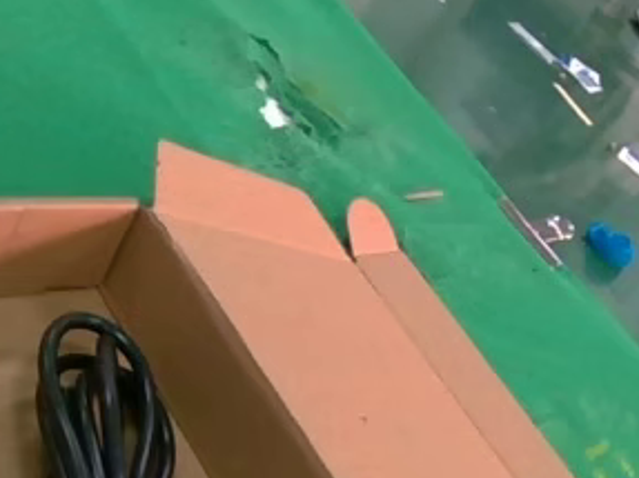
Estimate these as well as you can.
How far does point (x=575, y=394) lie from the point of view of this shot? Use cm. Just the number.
55.9
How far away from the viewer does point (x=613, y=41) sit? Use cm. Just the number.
449.5
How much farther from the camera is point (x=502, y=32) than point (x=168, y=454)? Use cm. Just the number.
326.8
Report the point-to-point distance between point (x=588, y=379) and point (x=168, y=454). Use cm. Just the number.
33.9
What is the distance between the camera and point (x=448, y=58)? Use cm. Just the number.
303.3
